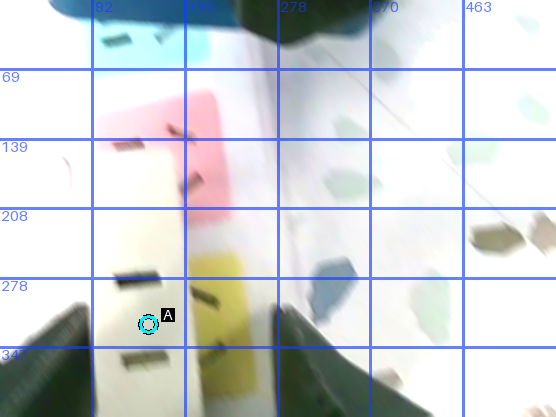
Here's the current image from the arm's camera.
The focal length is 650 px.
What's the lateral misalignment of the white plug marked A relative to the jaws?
Left by 0.4 cm
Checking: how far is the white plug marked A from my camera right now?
Approx. 10.9 cm
